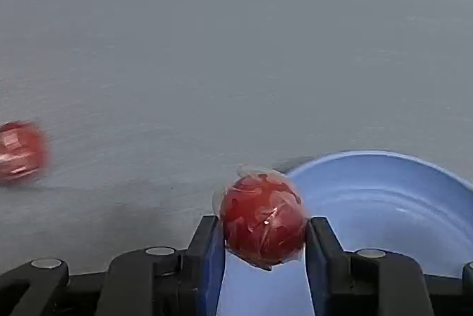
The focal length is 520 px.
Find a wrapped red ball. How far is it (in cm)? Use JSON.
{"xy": [263, 218], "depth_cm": 14.5}
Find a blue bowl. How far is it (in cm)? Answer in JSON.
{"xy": [396, 188], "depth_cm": 29.9}
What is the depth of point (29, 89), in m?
0.277
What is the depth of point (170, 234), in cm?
25.4
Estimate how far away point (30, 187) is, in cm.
24.3
